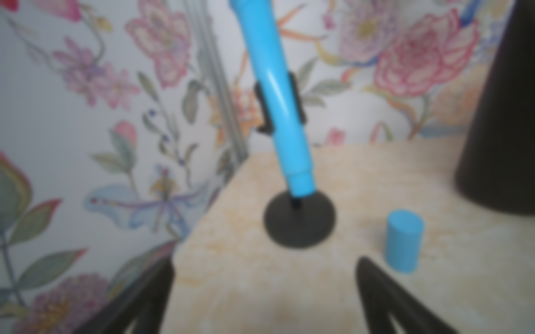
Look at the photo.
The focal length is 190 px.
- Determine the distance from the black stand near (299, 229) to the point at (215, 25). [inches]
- about 18.7in
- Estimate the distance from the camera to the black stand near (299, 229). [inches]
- about 10.1in
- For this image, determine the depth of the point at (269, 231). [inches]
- about 10.7in
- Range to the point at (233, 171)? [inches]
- about 22.5in
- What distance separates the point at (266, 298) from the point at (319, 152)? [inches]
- about 13.0in
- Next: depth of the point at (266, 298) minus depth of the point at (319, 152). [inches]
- about -10.0in
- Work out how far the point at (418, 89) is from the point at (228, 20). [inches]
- about 17.5in
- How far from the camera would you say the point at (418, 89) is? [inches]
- about 15.3in
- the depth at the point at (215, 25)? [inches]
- about 18.0in
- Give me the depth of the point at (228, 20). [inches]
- about 17.4in
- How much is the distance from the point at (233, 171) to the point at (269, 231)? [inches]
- about 12.7in
